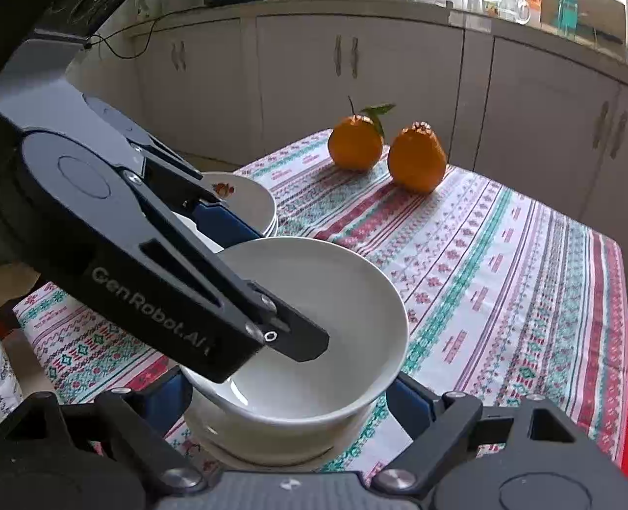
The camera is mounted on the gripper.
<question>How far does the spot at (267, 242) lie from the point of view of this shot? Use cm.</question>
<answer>18.2 cm</answer>
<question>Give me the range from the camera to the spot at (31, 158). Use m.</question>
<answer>0.062 m</answer>
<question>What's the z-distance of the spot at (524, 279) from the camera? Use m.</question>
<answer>0.349 m</answer>
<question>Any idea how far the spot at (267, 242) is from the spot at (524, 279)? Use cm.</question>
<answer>30.3 cm</answer>
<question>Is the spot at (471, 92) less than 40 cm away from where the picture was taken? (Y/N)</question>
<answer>N</answer>
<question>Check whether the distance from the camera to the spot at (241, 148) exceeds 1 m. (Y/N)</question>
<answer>Y</answer>
